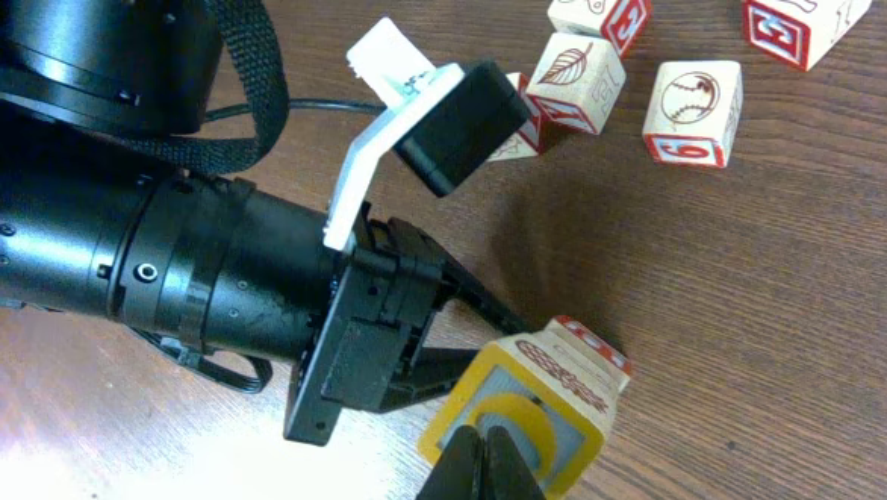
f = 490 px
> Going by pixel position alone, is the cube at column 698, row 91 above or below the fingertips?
above
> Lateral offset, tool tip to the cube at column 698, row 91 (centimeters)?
right by 8.3cm
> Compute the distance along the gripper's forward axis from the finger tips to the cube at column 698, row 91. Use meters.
0.127m
